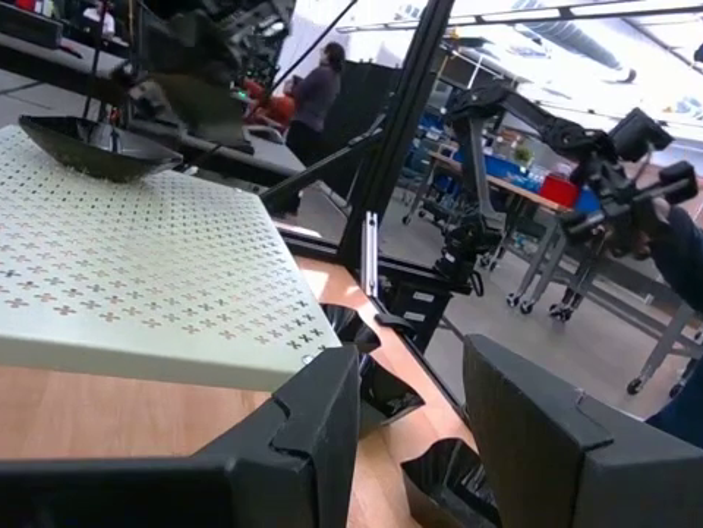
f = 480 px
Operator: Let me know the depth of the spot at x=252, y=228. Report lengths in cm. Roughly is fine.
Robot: 39
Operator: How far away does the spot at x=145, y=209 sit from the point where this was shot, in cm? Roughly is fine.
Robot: 33
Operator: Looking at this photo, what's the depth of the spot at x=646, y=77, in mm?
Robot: 4673
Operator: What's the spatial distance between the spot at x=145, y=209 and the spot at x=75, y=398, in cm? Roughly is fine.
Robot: 14
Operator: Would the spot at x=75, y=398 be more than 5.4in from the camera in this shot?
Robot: Yes
